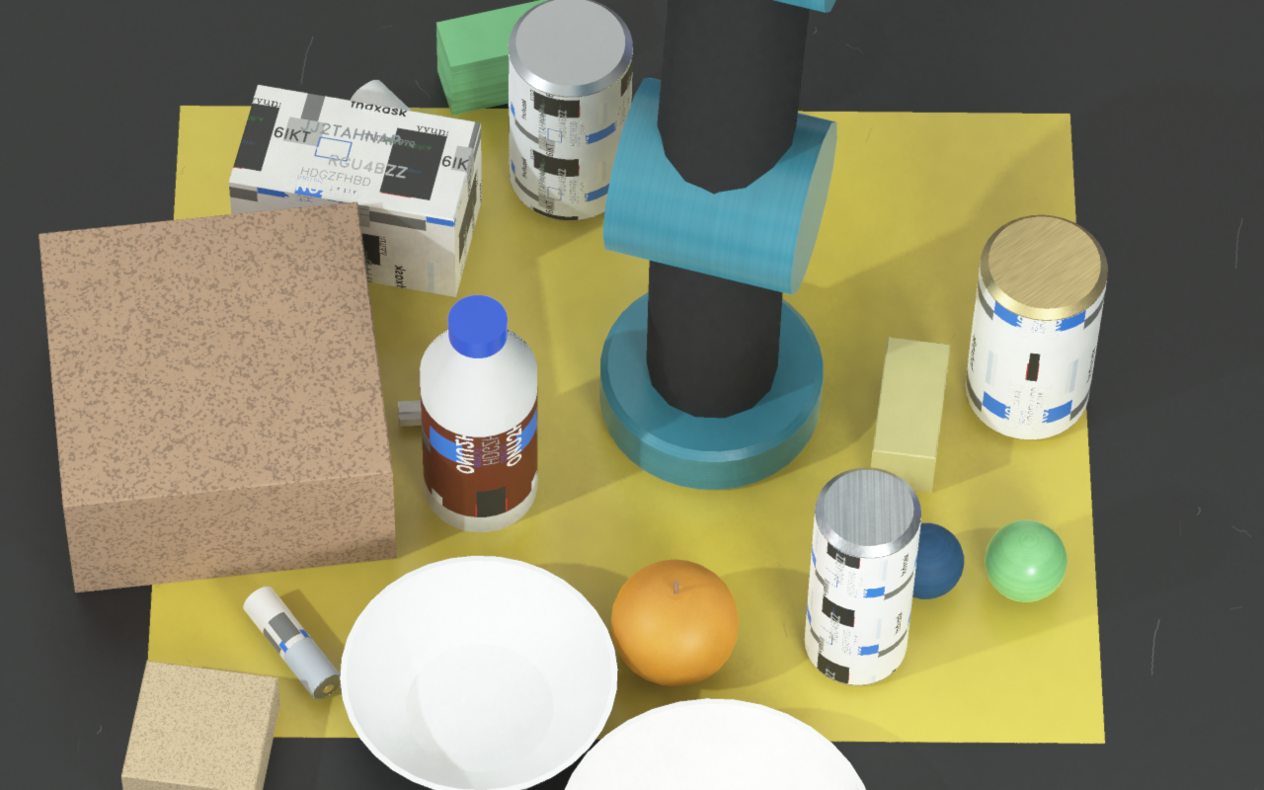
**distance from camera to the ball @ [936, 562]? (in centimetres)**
274

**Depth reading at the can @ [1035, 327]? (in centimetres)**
274

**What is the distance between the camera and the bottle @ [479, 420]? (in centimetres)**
270

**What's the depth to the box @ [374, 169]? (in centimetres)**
283

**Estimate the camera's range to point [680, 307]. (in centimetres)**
272

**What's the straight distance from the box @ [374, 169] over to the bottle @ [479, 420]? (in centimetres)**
19

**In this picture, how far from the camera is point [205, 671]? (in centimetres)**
271

